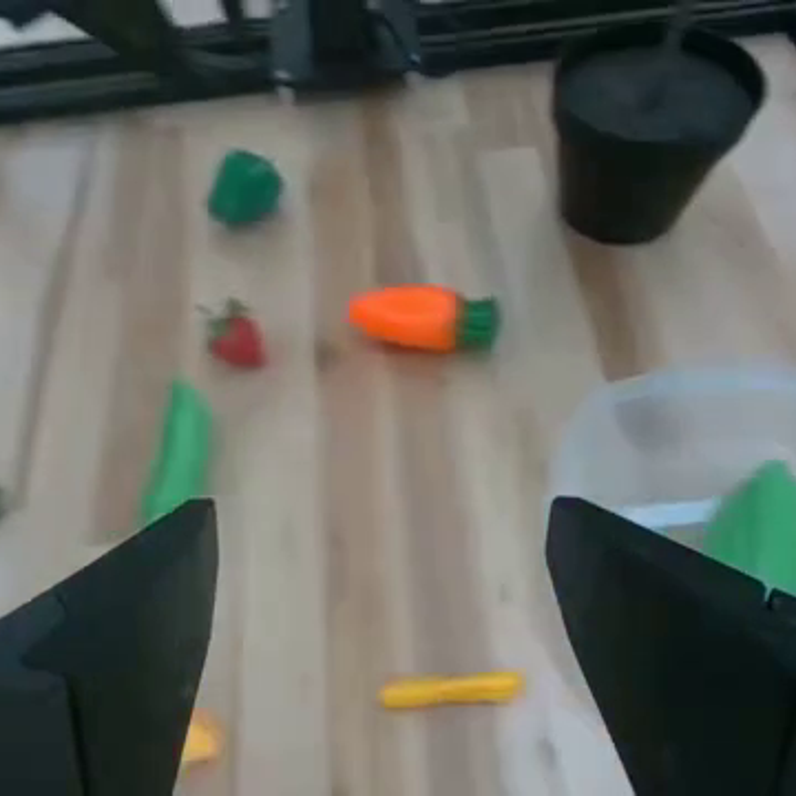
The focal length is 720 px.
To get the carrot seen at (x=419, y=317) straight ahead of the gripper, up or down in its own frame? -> down
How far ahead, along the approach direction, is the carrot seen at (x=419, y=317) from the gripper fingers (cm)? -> 32.8 cm
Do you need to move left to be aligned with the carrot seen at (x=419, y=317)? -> nope
